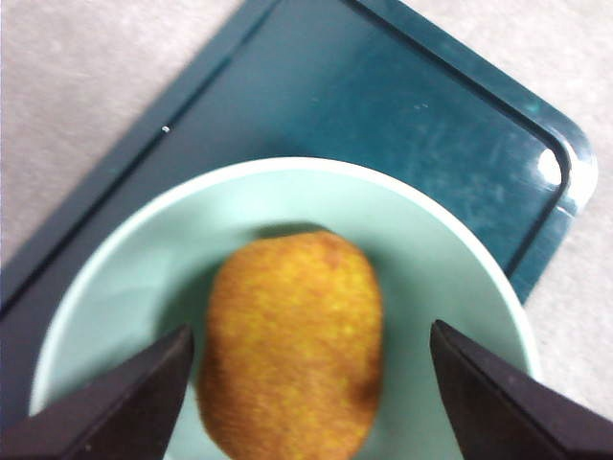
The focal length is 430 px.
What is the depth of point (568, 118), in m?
0.18
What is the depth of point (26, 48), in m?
0.18
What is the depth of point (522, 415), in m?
0.08
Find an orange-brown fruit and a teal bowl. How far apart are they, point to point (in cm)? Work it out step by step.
Orange-brown fruit: at (292, 346), depth ≈ 11.5 cm
Teal bowl: at (450, 278), depth ≈ 12.1 cm
Difference across the image ≈ 4.7 cm
Depth difference = 12.1 - 11.5 = 0.6 cm
Straight-line distance = √(difference across the image² + depth difference²) = √(4.7² + 0.6²) = 4.7 cm
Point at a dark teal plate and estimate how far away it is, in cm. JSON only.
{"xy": [383, 106], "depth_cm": 18.2}
